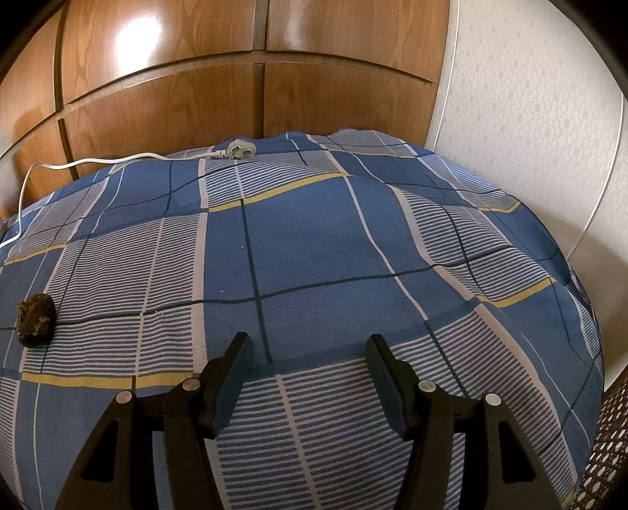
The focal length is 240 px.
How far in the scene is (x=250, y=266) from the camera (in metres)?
0.16

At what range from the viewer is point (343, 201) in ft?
0.66

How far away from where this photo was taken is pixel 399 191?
0.645 ft

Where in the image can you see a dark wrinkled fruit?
[35, 320]

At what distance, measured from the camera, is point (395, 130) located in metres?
0.44

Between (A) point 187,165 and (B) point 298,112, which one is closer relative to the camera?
(A) point 187,165

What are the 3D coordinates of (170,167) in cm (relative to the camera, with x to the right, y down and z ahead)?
(-16.3, -12.5, 23.1)

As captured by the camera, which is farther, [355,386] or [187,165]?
[187,165]

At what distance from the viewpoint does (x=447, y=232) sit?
0.596 ft

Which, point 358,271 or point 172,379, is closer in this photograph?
point 172,379

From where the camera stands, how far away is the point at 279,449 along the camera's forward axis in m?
0.08

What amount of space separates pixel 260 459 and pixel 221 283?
0.11 metres

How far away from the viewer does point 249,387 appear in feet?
0.34

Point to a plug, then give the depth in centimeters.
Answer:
[241, 150], 27.3 centimeters

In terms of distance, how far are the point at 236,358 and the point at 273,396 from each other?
28 millimetres

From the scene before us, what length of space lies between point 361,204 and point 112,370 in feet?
0.72

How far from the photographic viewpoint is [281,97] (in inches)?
13.27

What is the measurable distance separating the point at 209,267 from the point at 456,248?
19.7 centimetres

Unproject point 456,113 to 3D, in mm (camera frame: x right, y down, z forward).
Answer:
(321, -348, 365)
